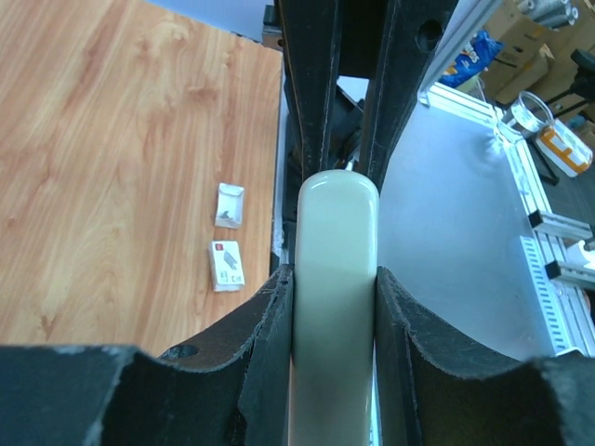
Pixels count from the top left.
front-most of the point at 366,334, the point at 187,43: The point at 366,334.
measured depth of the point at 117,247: 440 millimeters.
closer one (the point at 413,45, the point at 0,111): The point at 413,45.
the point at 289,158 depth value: 577 millimeters.
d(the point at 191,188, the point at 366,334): 415 millimeters.
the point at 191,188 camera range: 508 millimeters.
